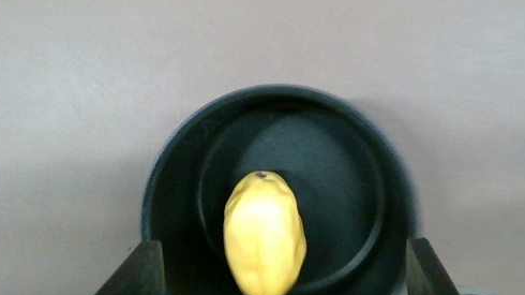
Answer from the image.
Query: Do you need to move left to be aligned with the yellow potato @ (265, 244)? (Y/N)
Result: Y.
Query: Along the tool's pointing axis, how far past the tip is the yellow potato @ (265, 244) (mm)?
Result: Approximately 101 mm.
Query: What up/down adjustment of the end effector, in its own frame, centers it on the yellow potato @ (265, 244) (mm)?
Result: Down 49 mm.
